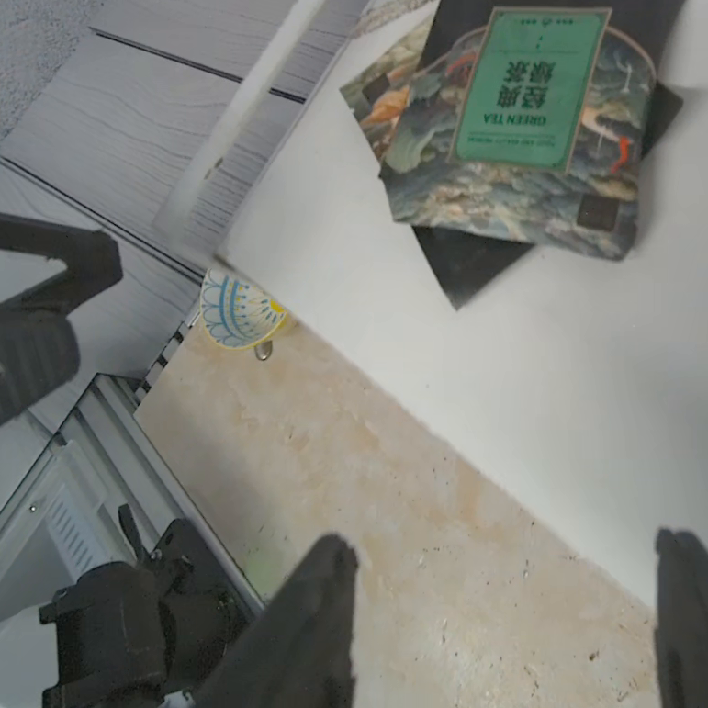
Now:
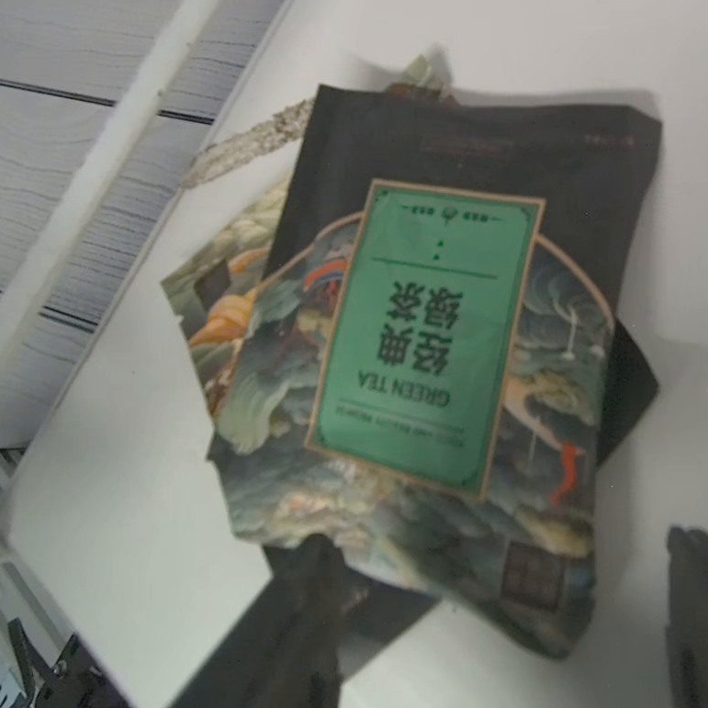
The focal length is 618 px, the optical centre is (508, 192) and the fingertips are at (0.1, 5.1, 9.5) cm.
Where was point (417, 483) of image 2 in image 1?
[523, 169]
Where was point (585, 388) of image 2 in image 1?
[635, 107]
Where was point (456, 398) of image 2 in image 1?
[550, 120]
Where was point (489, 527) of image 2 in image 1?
[570, 188]
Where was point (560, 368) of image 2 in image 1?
[619, 97]
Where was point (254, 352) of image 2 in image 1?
[409, 117]
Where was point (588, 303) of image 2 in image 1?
[639, 61]
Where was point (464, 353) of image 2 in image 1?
[555, 95]
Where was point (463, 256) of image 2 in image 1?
[556, 43]
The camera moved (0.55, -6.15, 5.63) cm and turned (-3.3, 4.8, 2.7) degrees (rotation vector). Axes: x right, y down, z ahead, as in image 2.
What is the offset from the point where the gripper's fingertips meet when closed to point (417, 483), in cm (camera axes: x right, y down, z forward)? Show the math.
Match in image 1: (523, 169)
Lens distortion: small
Corrected for the turn = (523, 169) rotated by (3.3, -4.8, -2.7) degrees = (469, 134)
Shift in y = 134 - 483 = -349 px
Pixels from centre = 134 - 192 = -58 px
Depth = (focal length * move down - pixels from centre * move ahead) / shift = (618 * (-6.15) - (-58) * 5.63) / (-349) = (-3800.7 - (-326.54)) / (-349) = -3474.16 / (-349) = 10.0 cm
Right of the camera: about -1.5 cm
Down from the camera: about 4.3 cm
From the fingertips = (right, down, depth) - fingertips = (-1.5, 4.3, 10.0) - (0.1, 5.1, 9.5) = (-1.6, -0.8, 0.5) cm
Is that point where the fingertips would close? maybe
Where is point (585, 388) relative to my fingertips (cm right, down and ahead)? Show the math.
Match in image 1: (635, 107)
Lens distortion: small
Corrected for the turn = (635, 107) rotated by (3.3, -4.8, -2.7) degrees = (578, 67)
Shift in y = 67 - 388 = -321 px
Pixels from centre = 67 - 192 = -125 px
Depth = (focal length * move down - pixels from centre * move ahead) / shift = (618 * (-6.15) - (-125) * 5.63) / (-321) = (-3800.7 - (-703.75)) / (-321) = -3096.95 / (-321) = 9.6 cm
Right of the camera: about 1.2 cm
Down from the camera: about 2.8 cm
From the fingertips = (right, down, depth) - fingertips = (1.2, 2.8, 9.6) - (0.1, 5.1, 9.5) = (1.1, -2.3, 0.1) cm
Is that point where the fingertips would close? no
